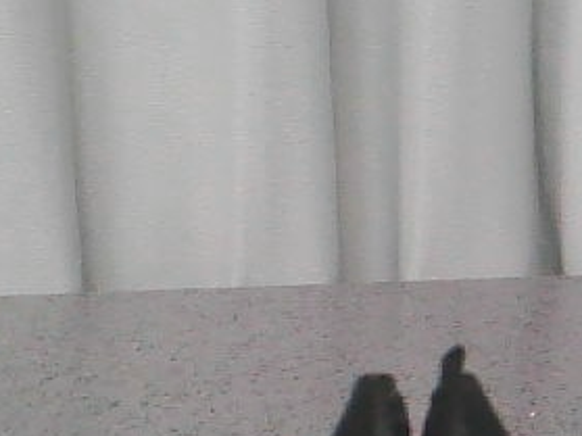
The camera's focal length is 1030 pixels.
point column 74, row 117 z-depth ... 65.2 cm
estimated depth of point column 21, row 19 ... 60.8 cm
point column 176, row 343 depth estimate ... 58.1 cm
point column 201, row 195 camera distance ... 66.1 cm
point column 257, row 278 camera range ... 66.4 cm
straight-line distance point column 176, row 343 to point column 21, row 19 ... 20.5 cm
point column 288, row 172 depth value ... 64.3 cm
